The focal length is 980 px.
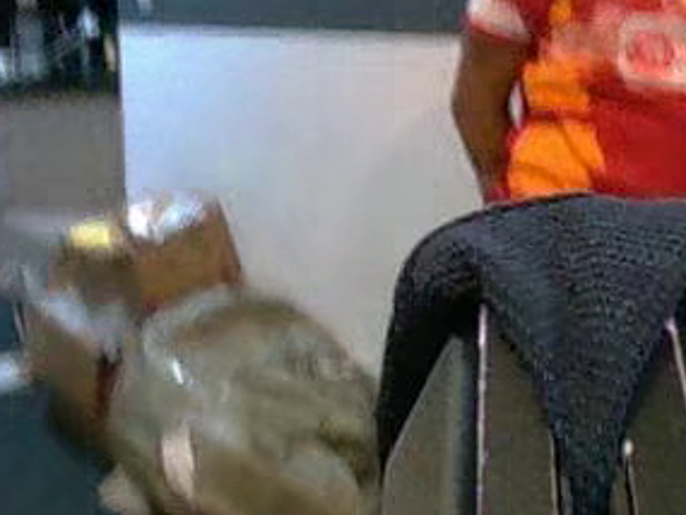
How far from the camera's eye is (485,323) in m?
0.083

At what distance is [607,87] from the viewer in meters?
1.060

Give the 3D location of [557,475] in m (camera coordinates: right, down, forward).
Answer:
(0.016, 0.016, 0.071)

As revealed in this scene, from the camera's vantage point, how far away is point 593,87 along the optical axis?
1068mm

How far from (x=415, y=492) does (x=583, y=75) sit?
105.6cm

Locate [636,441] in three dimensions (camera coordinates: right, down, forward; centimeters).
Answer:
(2.2, 1.4, 7.3)

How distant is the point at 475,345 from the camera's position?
0.084m

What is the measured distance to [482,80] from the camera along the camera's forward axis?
116.9 cm

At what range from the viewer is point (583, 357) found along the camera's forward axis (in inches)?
3.06

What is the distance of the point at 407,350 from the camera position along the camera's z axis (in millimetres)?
96

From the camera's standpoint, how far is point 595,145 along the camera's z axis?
1.062 m

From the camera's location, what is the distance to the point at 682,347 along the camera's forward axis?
3.13 inches

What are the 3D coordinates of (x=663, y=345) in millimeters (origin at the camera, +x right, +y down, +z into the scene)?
(27, 7, 80)
